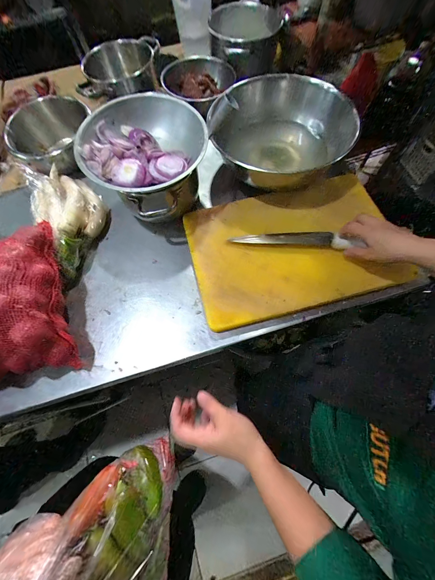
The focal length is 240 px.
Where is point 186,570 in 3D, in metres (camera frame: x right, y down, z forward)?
(-0.077, 0.688, 0.585)

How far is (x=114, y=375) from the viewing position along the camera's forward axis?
1.549 feet

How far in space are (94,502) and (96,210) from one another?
56.7cm

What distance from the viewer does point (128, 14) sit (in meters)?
0.958

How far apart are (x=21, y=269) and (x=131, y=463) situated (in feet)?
1.235

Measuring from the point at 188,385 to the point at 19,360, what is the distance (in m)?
0.296

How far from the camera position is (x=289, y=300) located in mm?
501

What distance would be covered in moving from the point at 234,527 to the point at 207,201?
1.346 metres

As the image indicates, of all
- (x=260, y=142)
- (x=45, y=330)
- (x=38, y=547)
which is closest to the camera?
(x=38, y=547)

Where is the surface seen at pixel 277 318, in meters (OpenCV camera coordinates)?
(0.124, 0.059, 0.496)

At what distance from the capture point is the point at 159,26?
88.2cm

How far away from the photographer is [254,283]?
515 mm

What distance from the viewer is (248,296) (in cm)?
50.3

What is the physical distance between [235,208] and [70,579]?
0.612 meters

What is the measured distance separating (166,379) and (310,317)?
320 millimetres

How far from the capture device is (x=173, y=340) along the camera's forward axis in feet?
1.622

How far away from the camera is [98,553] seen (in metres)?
0.249

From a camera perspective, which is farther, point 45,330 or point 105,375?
point 105,375

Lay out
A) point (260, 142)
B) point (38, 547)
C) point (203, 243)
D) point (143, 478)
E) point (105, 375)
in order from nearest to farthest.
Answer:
point (38, 547), point (143, 478), point (105, 375), point (203, 243), point (260, 142)

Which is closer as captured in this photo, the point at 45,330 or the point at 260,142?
the point at 45,330

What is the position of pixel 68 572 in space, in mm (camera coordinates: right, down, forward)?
(-140, 266, 225)

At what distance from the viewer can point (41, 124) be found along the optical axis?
0.713 meters

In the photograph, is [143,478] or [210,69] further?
[210,69]
